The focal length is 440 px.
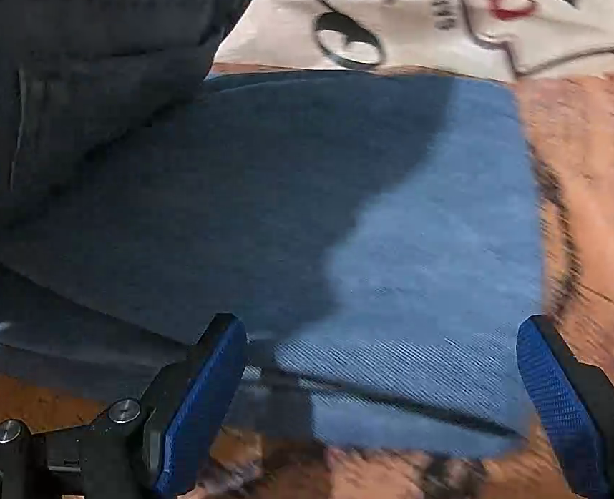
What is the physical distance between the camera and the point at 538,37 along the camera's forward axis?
0.257 metres

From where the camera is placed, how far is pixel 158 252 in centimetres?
17.1

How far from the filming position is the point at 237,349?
112mm

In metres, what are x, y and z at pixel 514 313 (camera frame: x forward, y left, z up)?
(0.143, -0.072, -0.024)

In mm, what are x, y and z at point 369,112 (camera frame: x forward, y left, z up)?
(206, -29, 66)

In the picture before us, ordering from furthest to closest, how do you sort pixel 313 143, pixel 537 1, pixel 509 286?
1. pixel 537 1
2. pixel 313 143
3. pixel 509 286

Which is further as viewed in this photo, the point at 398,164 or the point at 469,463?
the point at 398,164

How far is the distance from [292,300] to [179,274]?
1.78 inches

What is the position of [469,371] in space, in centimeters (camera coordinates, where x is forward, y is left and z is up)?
(13.3, -5.1, -4.1)

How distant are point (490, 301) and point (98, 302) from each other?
14.8cm

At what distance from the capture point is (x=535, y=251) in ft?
0.511

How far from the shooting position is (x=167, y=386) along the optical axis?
0.087 meters

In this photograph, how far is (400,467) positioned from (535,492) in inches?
2.08

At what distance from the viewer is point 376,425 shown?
0.133 m

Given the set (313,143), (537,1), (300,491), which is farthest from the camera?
(537,1)

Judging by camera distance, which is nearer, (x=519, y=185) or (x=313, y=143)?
(x=519, y=185)

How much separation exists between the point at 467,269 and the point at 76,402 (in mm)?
163

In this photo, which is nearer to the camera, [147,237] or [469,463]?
[469,463]

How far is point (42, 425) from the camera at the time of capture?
15.1 centimetres

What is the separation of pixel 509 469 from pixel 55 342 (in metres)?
0.181

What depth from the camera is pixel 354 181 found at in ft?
0.616

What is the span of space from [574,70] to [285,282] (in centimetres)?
23.8

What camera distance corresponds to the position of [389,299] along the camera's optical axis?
0.502 ft
